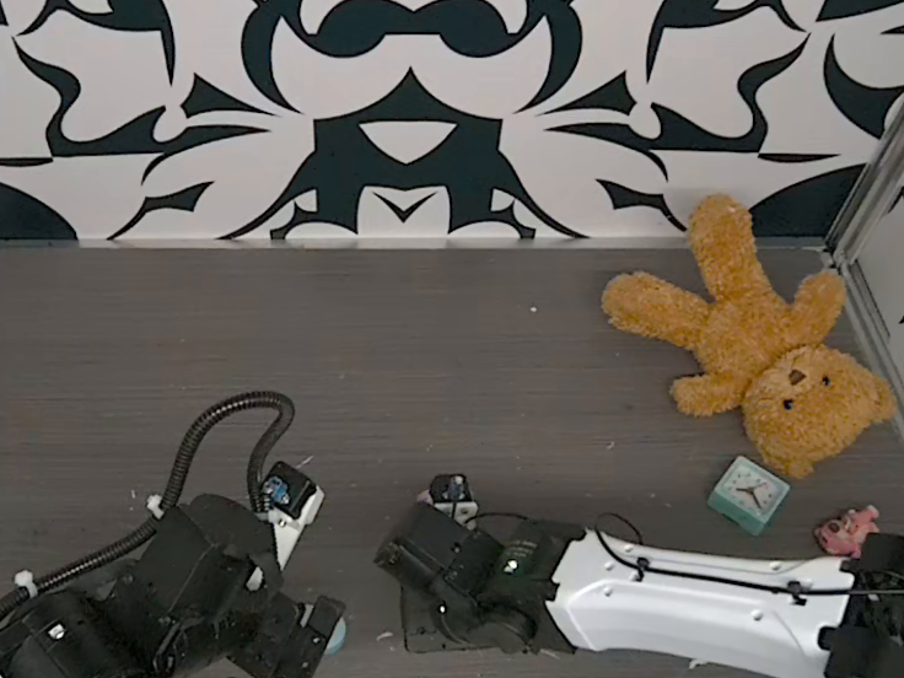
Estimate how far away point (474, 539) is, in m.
0.685
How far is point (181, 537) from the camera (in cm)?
55.2
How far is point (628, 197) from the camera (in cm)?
124.1
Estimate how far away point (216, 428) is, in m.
0.545
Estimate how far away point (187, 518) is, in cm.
55.8
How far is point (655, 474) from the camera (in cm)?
99.5
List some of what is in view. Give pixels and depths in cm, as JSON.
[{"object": "small teal alarm clock", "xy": [746, 490], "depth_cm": 99.1}, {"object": "brown teddy bear", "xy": [807, 401], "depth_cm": 98.1}]
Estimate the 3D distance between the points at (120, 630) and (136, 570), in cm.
3.8
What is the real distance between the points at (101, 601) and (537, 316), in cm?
73.6
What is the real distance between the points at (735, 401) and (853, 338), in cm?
26.8
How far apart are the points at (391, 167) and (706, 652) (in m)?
0.779
